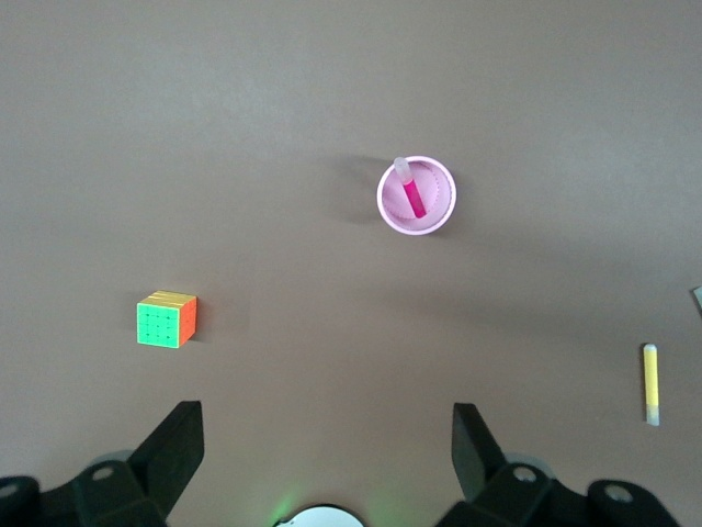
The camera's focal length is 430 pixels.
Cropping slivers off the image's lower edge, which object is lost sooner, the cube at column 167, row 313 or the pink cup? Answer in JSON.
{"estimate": "the cube"}
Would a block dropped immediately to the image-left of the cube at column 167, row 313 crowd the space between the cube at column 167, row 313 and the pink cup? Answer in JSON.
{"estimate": "no"}
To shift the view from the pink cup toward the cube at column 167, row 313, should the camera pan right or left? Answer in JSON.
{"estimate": "left"}
